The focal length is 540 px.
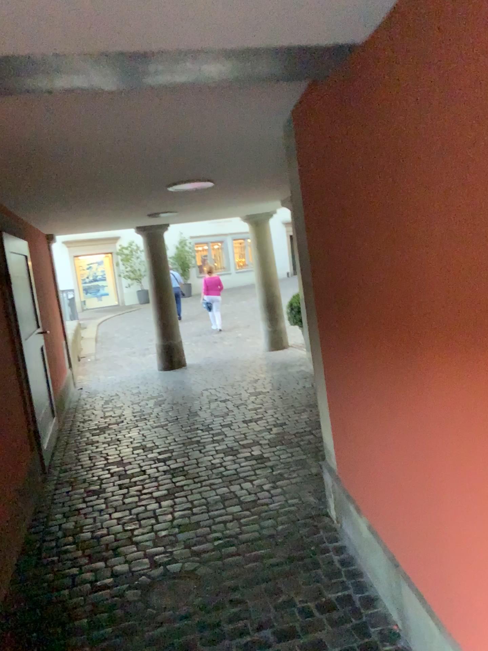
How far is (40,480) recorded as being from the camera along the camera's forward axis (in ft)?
12.7

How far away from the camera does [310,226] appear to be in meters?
2.42

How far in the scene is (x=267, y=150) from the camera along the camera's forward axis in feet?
10.6

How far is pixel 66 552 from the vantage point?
2836 mm

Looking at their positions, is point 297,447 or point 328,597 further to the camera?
point 297,447

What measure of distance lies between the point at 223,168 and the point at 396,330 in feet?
8.23

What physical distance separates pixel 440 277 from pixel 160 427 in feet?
13.2

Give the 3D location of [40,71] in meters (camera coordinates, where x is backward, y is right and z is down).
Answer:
(-1.52, -0.57, -0.70)

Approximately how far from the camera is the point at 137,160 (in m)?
3.16

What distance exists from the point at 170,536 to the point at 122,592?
1.57 feet

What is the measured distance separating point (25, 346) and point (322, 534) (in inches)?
106

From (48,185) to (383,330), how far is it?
9.20 ft

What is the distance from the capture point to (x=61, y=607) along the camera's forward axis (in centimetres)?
234

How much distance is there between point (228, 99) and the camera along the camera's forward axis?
2158mm

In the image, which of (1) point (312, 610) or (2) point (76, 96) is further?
(1) point (312, 610)

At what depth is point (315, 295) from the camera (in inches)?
100

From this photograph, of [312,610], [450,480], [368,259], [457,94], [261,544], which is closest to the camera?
[457,94]

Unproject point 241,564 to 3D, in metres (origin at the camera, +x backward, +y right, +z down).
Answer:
(-2.50, -0.01, 1.14)

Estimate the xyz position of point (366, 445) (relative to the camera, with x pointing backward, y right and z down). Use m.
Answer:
(-2.08, 0.48, 0.49)

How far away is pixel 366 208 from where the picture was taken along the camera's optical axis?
1705 millimetres

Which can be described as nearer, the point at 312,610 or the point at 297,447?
the point at 312,610

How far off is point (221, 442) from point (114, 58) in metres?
3.32

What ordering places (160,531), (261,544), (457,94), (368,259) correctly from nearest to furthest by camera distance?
1. (457,94)
2. (368,259)
3. (261,544)
4. (160,531)
